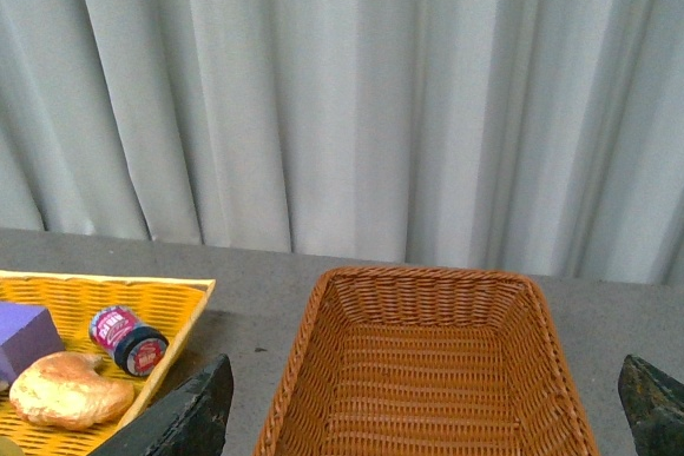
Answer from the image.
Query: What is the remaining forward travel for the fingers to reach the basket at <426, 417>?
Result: ~22.0 cm.
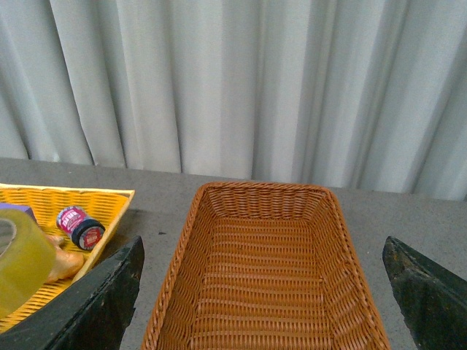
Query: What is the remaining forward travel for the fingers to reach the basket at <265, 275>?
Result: ~21.9 cm.
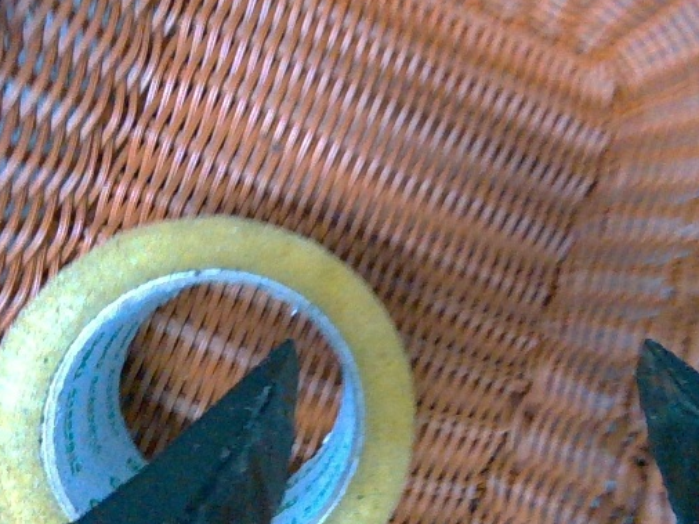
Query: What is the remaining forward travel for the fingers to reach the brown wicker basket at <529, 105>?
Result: ~13.8 cm.
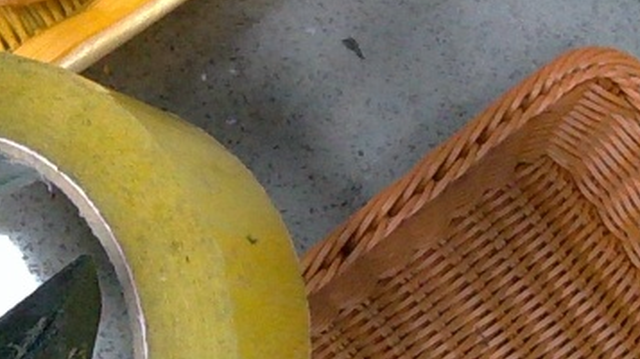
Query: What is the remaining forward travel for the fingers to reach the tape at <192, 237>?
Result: ~1.0 cm.
